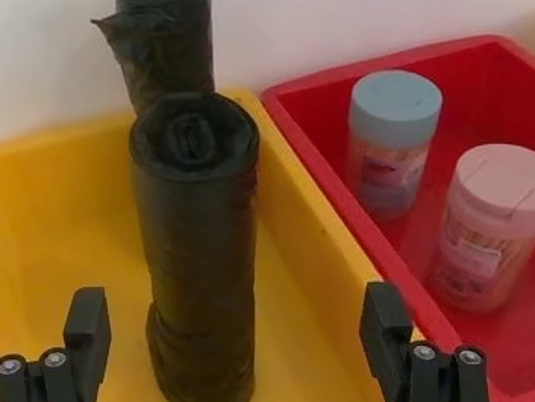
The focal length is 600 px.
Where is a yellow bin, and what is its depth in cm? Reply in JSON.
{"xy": [21, 243], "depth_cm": 38.6}
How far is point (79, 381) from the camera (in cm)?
14.8
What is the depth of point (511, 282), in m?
0.313
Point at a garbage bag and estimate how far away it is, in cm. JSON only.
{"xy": [196, 258], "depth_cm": 20.3}
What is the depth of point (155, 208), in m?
0.192
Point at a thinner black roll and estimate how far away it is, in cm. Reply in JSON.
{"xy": [162, 23], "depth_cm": 26.3}
